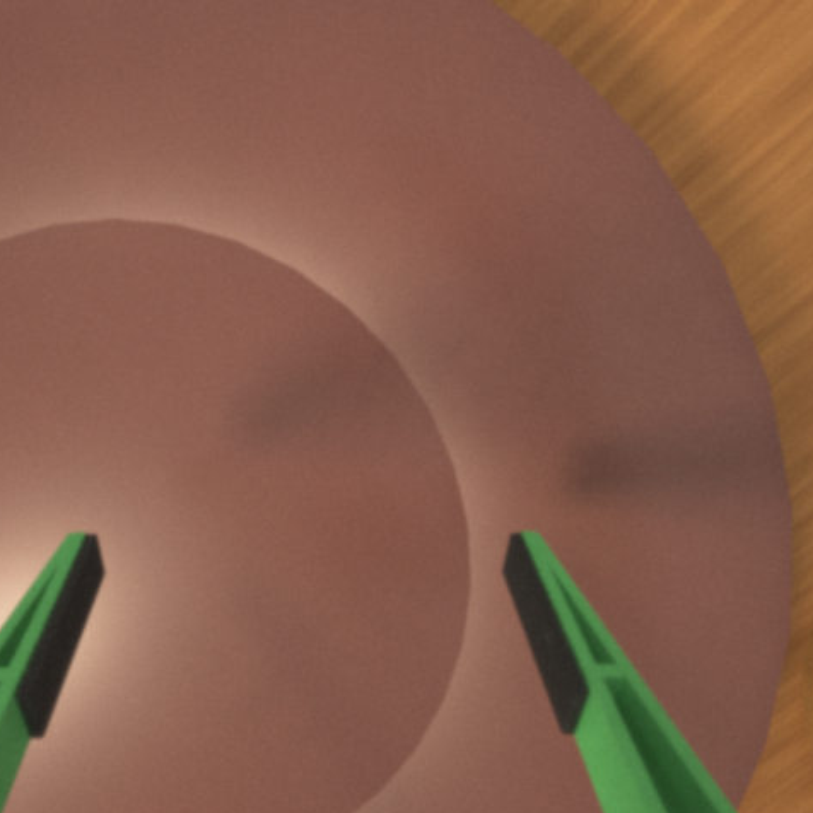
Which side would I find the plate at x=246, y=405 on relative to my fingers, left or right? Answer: Left
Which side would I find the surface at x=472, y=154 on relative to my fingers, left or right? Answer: Right
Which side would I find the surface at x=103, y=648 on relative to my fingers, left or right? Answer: Left
